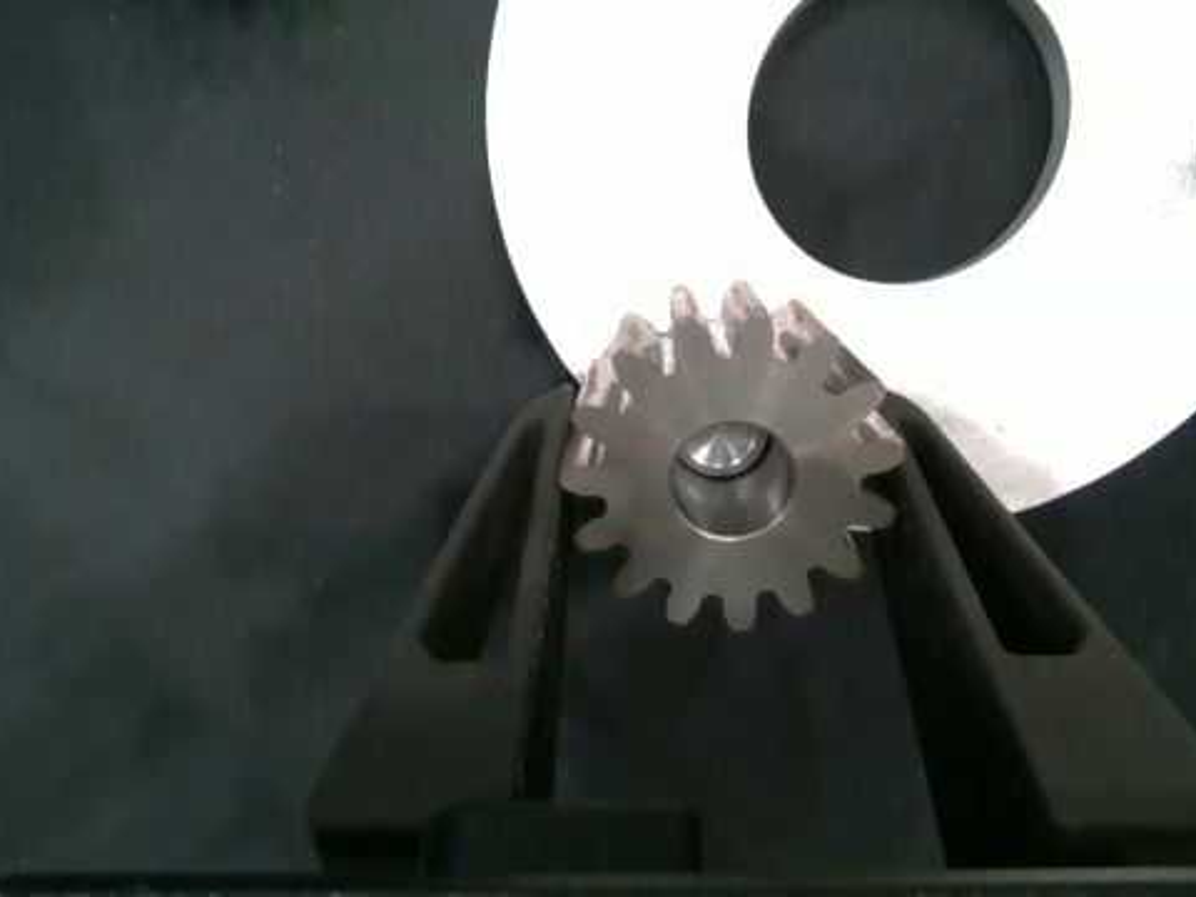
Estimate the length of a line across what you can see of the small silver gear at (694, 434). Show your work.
Real size ≈ 4.1 cm
Opposite edges: (609, 349), (834, 574)
Size in the image = sqrt((834 - 609)^2 + (574 - 349)^2) = 318 px
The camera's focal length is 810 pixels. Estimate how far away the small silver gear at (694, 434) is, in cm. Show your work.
Distance from the camera = focal length * real size / size in the image = 810 * 4.1 / 318 = 10.4 cm
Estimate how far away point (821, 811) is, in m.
0.16
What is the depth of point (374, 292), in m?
0.15
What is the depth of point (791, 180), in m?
0.14
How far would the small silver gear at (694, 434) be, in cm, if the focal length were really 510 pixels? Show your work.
Distance from the camera = focal length * real size / size in the image = 510 * 4.1 / 318 = 6.6 cm
